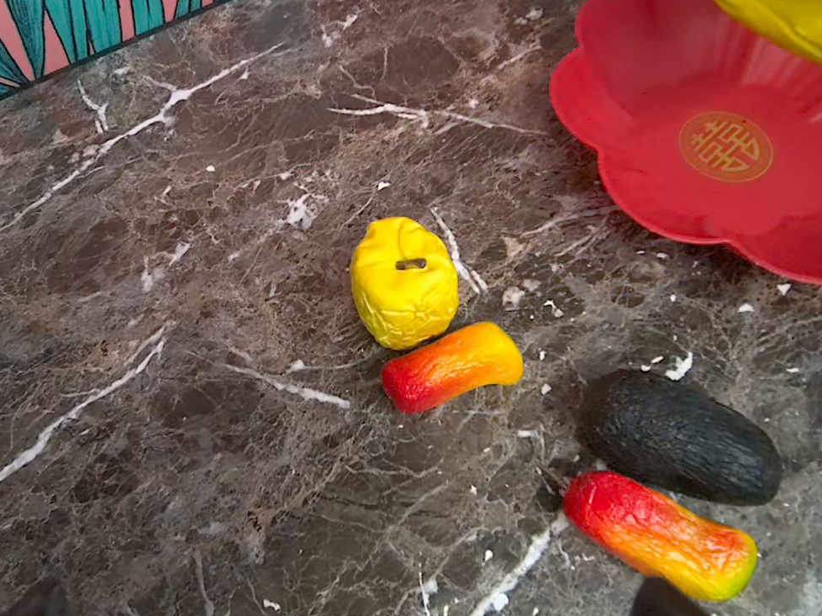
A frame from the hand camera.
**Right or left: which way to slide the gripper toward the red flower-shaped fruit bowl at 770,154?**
right

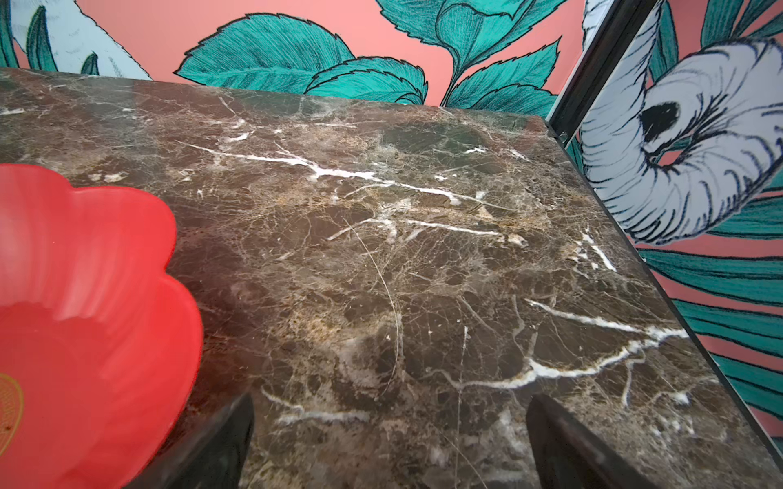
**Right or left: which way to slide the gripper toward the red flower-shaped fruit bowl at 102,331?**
left

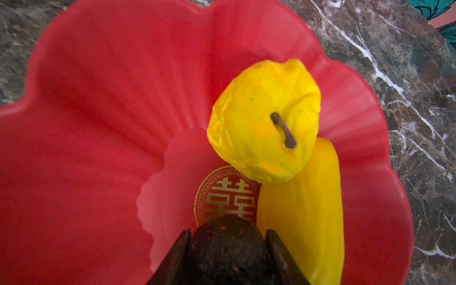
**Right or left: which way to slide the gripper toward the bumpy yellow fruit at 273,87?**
right

